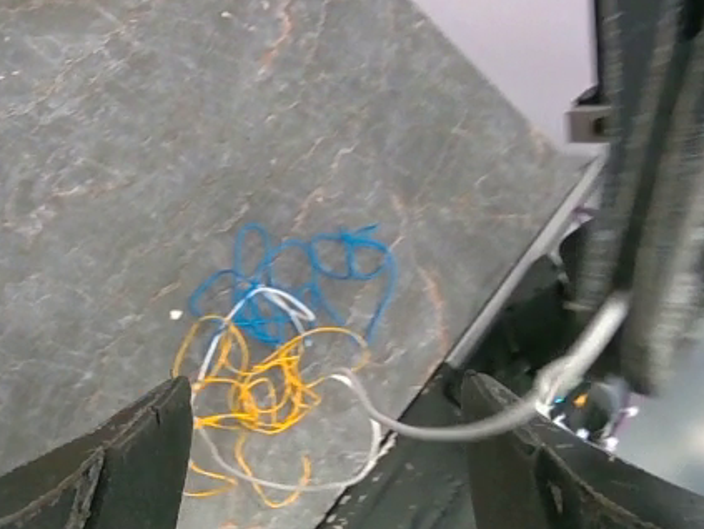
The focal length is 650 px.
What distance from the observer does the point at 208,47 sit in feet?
1.733

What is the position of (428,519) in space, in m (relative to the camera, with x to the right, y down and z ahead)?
(0.049, 0.164, 0.410)

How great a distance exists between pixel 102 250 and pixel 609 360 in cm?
34.9

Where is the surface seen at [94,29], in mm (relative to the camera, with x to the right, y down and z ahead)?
(-188, -171, 480)

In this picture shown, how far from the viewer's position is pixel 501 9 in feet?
2.313

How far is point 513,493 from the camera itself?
107 millimetres

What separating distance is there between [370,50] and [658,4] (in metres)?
0.544

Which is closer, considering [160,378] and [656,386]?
[656,386]

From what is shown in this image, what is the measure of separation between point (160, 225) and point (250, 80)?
0.168m

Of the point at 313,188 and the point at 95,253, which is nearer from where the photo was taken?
the point at 95,253

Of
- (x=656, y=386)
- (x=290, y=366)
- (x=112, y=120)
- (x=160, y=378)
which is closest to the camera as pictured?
(x=656, y=386)

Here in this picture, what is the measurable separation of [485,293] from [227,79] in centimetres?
26.9

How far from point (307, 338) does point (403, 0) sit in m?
0.433

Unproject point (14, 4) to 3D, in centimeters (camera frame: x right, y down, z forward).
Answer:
(-23.4, -18.0, 45.5)

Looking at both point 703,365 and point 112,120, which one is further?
point 703,365

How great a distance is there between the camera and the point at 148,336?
381 mm

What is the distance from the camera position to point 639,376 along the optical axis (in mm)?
100

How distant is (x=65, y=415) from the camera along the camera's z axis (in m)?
0.336

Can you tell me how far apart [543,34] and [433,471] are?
0.482 meters

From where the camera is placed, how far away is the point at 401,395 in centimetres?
45.1

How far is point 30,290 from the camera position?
361 millimetres

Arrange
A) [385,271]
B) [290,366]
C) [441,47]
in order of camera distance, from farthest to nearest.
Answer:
1. [441,47]
2. [385,271]
3. [290,366]

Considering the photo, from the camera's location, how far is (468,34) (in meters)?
0.723
